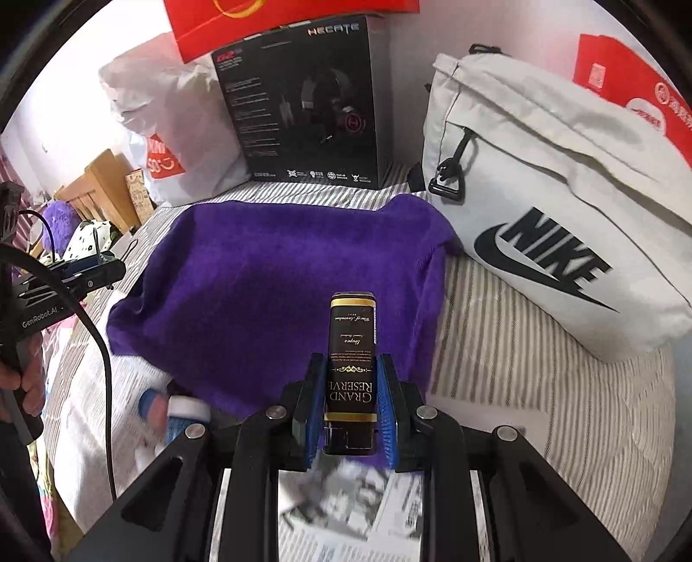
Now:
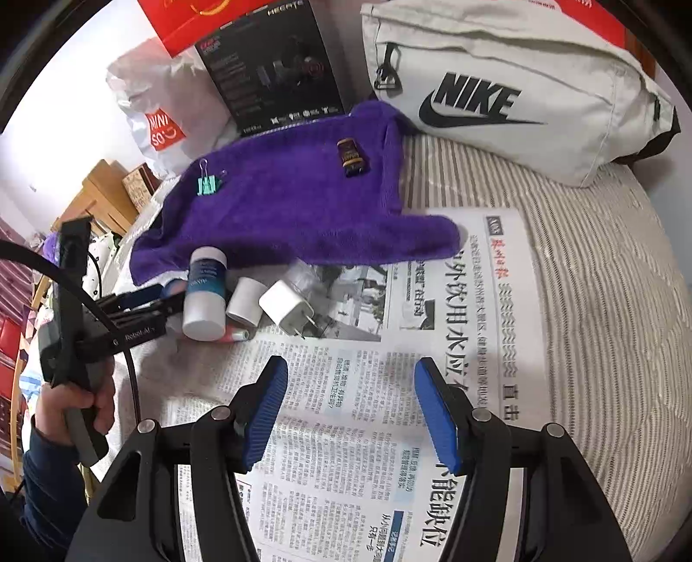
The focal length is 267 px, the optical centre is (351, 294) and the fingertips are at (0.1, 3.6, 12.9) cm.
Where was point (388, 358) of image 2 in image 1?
[371, 555]
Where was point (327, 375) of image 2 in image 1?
[311, 556]
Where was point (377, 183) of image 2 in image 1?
[405, 335]
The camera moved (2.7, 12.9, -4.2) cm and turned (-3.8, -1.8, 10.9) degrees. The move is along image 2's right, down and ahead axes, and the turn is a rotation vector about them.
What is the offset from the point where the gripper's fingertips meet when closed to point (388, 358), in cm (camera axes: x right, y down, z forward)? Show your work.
In image 1: (371, 555)
Lens distortion: too large to triangulate
Depth by eye ≈ 17.2 cm
Right of the camera ≈ 2.4 cm
Down from the camera ≈ 4.3 cm
From the fingertips = (right, down, depth) - fingertips = (2.4, 4.3, 17.2) - (0.1, 3.6, 12.9) = (2.3, 0.7, 4.3) cm
Is that point where the fingertips would close? no
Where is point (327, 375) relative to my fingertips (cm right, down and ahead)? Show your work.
In image 1: (311, 556)
Lens distortion: too large to triangulate
Depth by eye ≈ 17.6 cm
Right of the camera ≈ -1.6 cm
Down from the camera ≈ 5.5 cm
From the fingertips = (right, down, depth) - fingertips = (-1.6, 5.5, 17.6) - (0.1, 3.6, 12.9) = (-1.7, 1.9, 4.7) cm
Is that point where the fingertips would close? no
